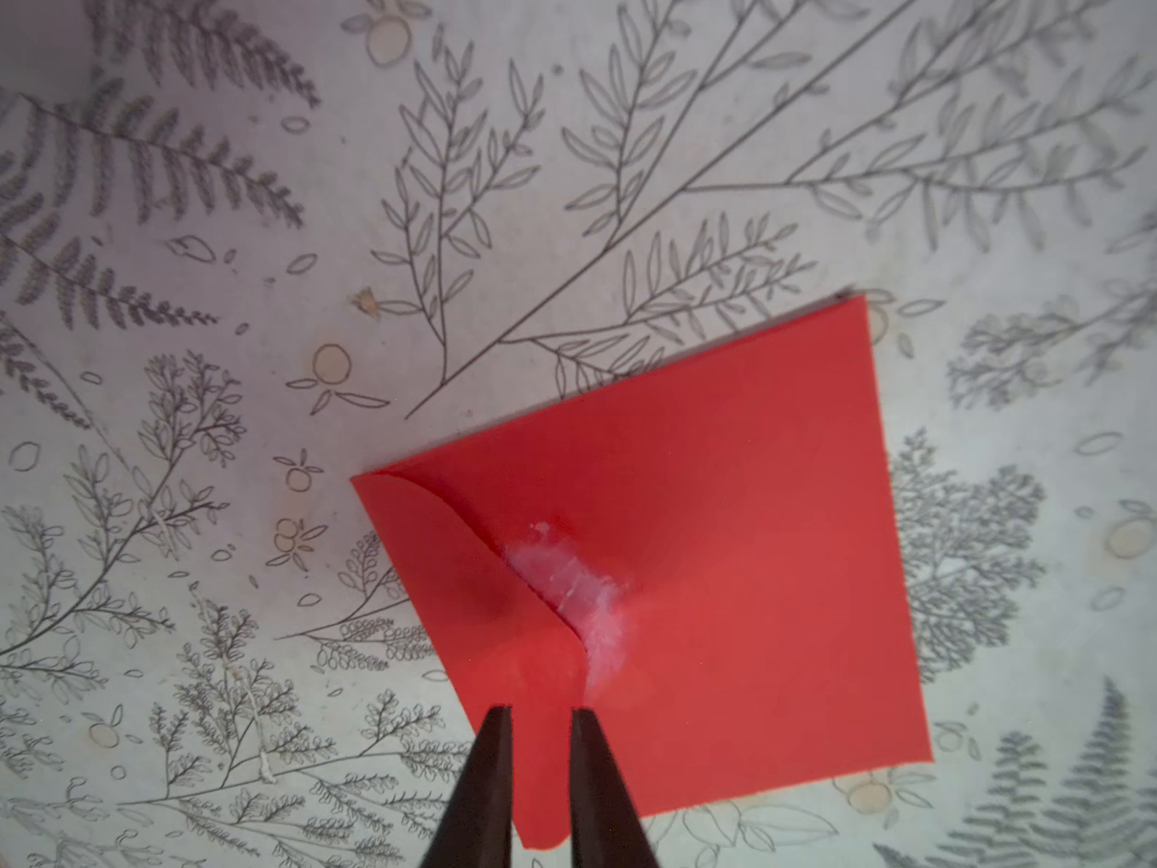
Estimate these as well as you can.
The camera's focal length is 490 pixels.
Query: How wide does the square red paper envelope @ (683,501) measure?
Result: 10.6 cm
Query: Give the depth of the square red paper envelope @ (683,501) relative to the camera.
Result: 10.2 cm
